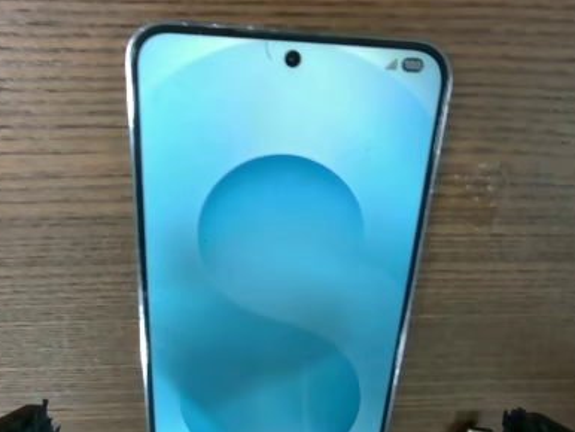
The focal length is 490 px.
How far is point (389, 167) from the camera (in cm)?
11.4
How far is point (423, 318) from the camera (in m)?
0.139
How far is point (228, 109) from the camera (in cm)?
10.6
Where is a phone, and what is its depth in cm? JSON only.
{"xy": [289, 121], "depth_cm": 10.8}
